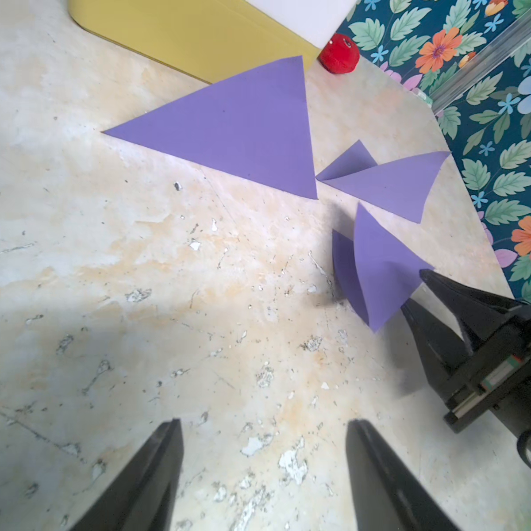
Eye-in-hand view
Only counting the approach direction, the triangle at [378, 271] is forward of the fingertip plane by 7.0 inches.
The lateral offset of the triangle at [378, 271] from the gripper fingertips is 3.8 inches to the right.
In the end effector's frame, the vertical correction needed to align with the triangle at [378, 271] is 1.5 inches down.
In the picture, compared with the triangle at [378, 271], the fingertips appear lower.
